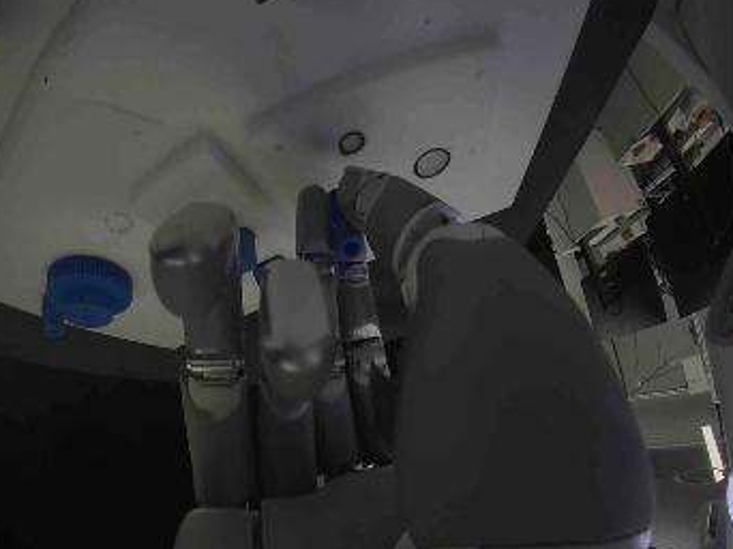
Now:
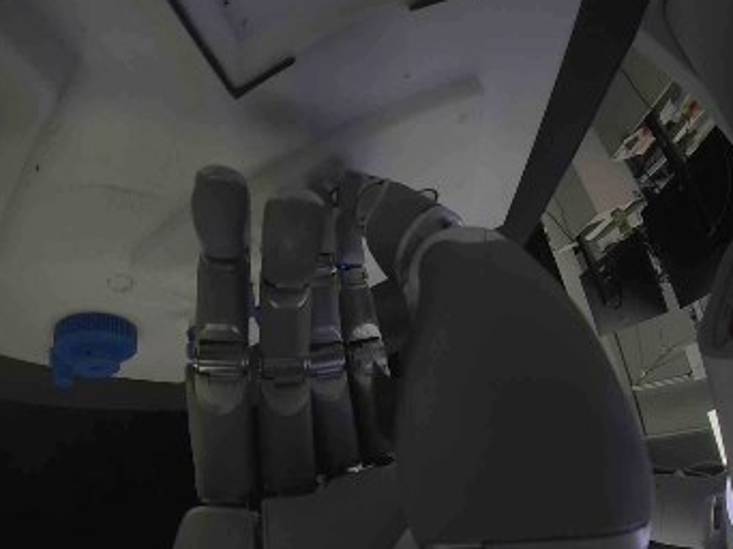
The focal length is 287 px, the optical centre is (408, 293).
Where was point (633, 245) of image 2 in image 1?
[635, 253]
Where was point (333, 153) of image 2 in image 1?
[348, 95]
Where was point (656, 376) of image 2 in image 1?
[653, 387]
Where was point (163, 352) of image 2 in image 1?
[157, 309]
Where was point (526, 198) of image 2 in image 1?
[535, 180]
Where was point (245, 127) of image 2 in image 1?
[261, 54]
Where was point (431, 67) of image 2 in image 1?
[453, 16]
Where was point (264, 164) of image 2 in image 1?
[277, 99]
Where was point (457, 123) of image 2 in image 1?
[475, 78]
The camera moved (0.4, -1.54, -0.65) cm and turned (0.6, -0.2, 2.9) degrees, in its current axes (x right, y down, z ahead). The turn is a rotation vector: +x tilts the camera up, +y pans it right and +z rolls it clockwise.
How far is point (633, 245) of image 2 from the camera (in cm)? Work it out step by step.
Same point in image 1: (635, 253)
Lens distortion: too large to triangulate
Depth ≈ 117.2 cm
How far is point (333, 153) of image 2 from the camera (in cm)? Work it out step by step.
Same point in image 1: (348, 95)
Lens distortion: too large to triangulate
Depth ≈ 10.8 cm
